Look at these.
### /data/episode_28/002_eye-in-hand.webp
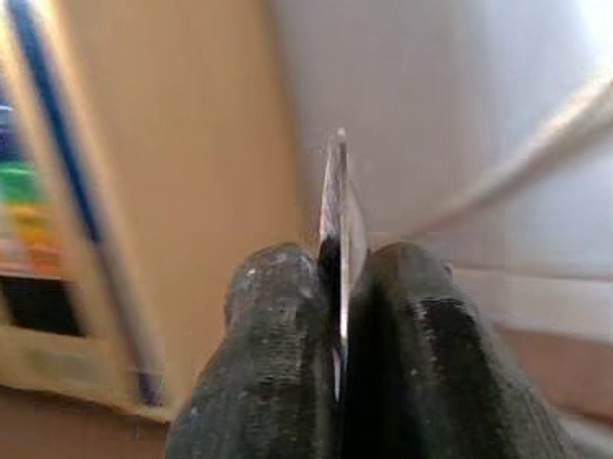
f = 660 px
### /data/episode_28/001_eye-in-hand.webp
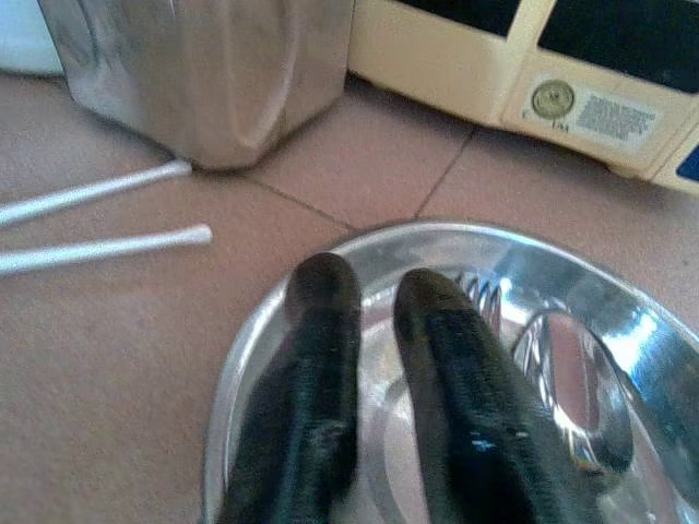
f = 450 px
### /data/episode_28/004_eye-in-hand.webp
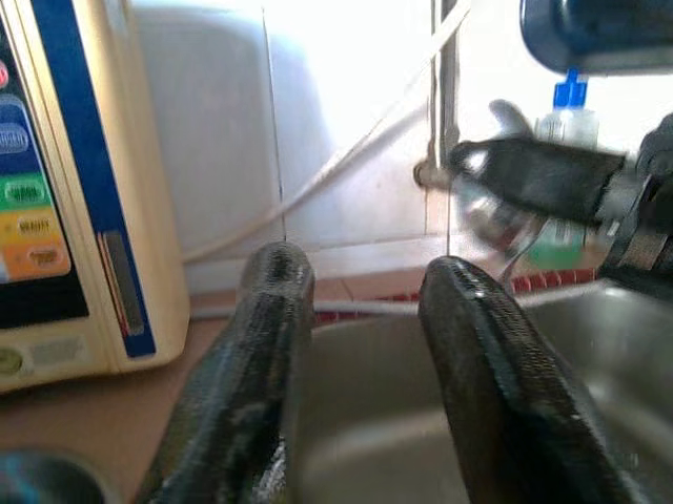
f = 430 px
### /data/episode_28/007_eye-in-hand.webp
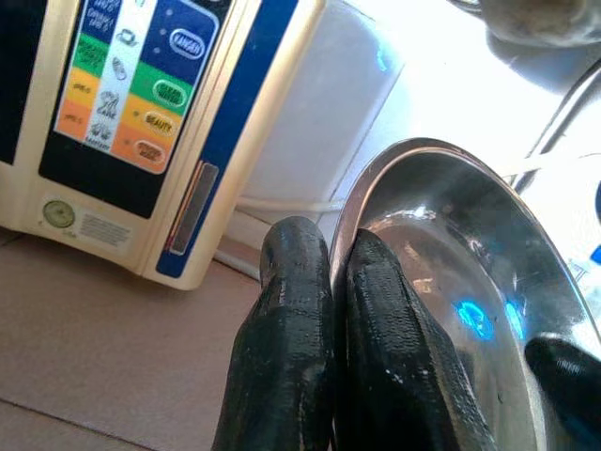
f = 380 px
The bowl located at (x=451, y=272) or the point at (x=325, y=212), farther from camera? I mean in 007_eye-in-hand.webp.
The point at (x=325, y=212).
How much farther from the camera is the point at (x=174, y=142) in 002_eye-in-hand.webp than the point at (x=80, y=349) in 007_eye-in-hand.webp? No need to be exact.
86 mm.
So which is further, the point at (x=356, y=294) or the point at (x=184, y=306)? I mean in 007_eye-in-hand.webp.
The point at (x=184, y=306).
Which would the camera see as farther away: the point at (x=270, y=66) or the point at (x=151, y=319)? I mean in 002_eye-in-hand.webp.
The point at (x=270, y=66).
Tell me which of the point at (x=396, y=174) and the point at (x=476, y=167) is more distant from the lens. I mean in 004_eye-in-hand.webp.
The point at (x=396, y=174).
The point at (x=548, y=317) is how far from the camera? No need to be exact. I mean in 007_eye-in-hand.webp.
191 mm.
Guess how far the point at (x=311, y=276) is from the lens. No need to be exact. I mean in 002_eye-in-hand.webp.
79 mm.
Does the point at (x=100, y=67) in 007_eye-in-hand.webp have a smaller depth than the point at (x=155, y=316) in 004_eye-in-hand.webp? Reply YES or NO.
YES.
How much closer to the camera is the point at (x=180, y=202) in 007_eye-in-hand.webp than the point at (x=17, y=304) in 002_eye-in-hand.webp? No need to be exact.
90 mm.
